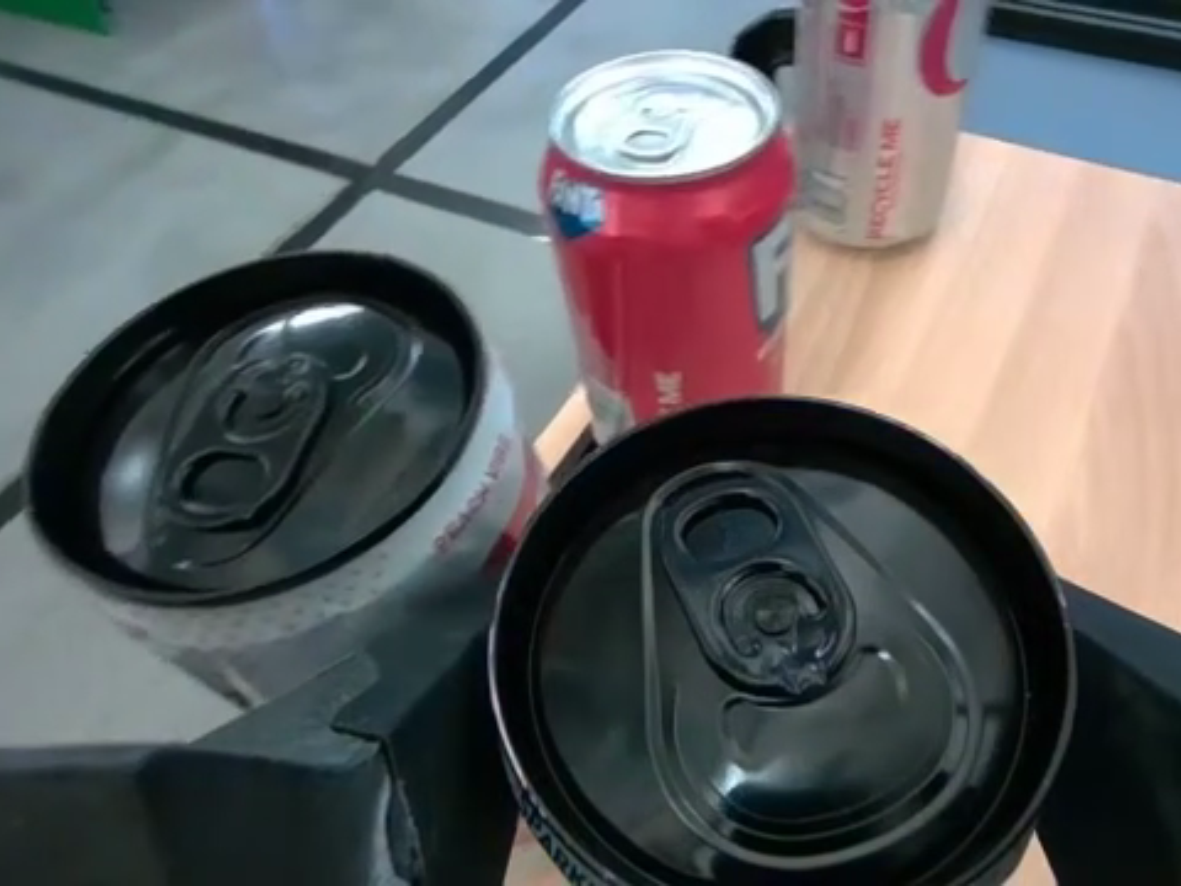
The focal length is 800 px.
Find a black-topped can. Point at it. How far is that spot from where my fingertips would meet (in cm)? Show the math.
Where the fingertips would meet: at (760, 590), depth ≈ 11.0 cm
Black-topped can: at (781, 650), depth ≈ 8.1 cm
Forward = object depth - fingertip depth = 8.1 - 11.0 = -2.9 cm
Right of the fingertips ≈ -0.1 cm
Down from the fingertips ≈ 0.1 cm
Distance = √(forward² + right² + down²) = √((-2.9)² + (-0.1)² + 0.1²) = 2.9 cm
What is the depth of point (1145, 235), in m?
0.350
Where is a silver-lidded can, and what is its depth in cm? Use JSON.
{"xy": [884, 52], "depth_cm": 27.2}
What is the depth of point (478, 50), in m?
2.218
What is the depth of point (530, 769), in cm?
7.5
